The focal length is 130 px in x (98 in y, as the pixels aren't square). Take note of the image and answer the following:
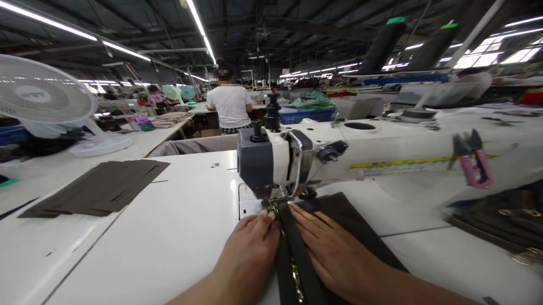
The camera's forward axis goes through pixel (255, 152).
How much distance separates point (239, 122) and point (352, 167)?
1338mm

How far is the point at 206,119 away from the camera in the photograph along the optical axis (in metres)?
2.228

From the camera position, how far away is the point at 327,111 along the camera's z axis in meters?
1.367

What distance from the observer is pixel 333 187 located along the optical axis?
1.027 ft

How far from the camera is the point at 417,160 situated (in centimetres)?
14.7

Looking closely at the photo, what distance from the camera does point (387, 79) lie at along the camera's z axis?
41.9cm

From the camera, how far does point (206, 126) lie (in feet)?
6.610

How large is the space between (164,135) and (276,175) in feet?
3.619

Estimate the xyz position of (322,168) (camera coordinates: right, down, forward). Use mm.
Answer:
(72, 23, 142)

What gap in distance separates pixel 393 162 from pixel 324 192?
0.613 feet

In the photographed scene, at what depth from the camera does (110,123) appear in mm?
1044

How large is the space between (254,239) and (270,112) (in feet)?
0.684

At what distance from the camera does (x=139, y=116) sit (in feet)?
3.196

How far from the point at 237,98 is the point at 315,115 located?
2.825 feet

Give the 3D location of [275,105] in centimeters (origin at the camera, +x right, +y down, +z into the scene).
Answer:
(2.1, -6.4, 13.7)

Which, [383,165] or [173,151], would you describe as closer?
[383,165]

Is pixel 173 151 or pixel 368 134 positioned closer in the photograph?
pixel 368 134

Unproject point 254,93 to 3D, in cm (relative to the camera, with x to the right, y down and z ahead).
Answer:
(-0.5, -98.1, 164.7)

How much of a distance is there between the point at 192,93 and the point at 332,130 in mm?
4465

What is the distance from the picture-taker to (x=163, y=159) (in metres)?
0.496
